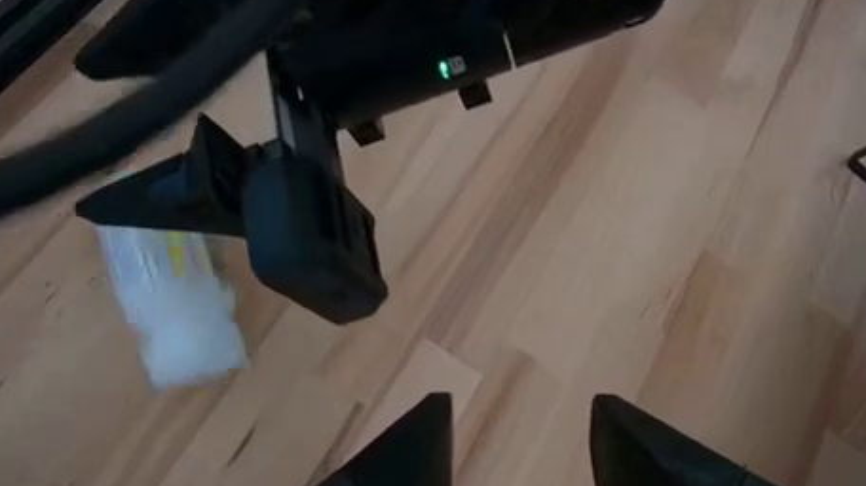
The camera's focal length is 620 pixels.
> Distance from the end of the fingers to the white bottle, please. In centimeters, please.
23.4
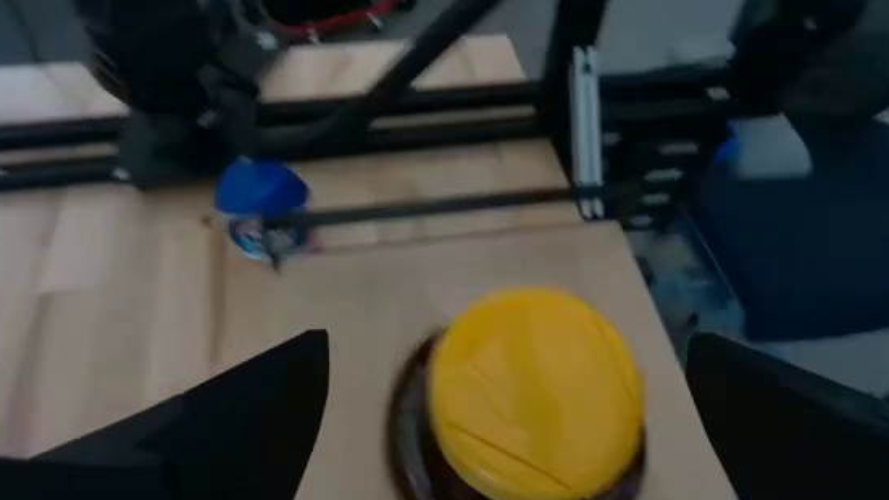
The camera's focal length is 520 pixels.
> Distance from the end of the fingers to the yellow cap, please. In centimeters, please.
0.8
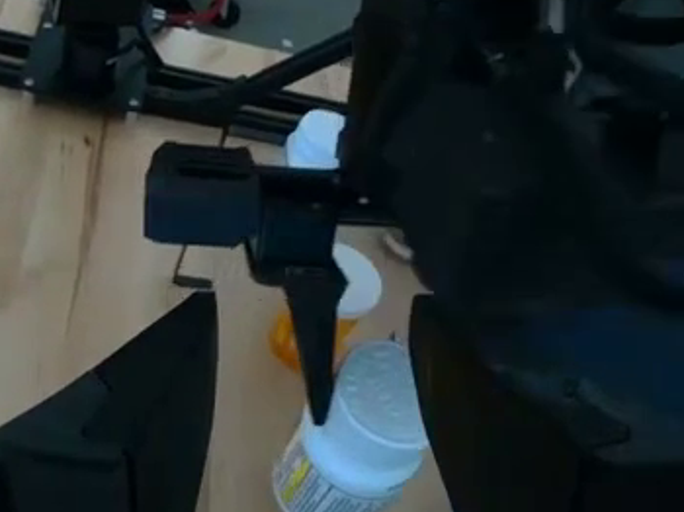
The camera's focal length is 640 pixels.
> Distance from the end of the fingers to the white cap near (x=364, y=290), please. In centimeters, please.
21.7
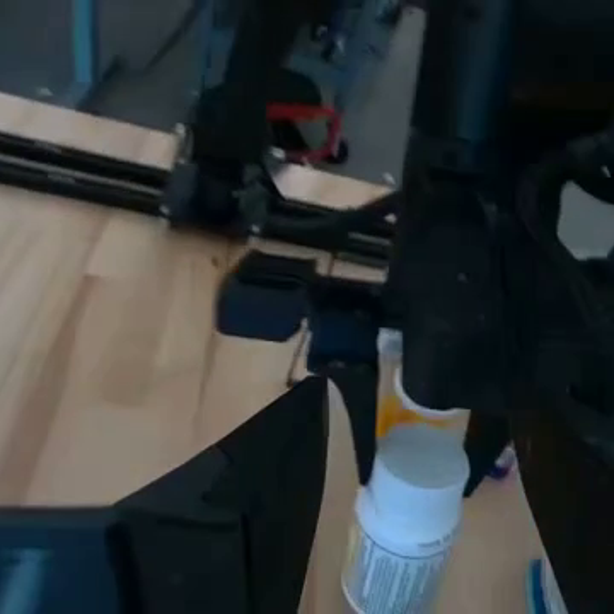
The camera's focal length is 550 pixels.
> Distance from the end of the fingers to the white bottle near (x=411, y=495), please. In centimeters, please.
14.2
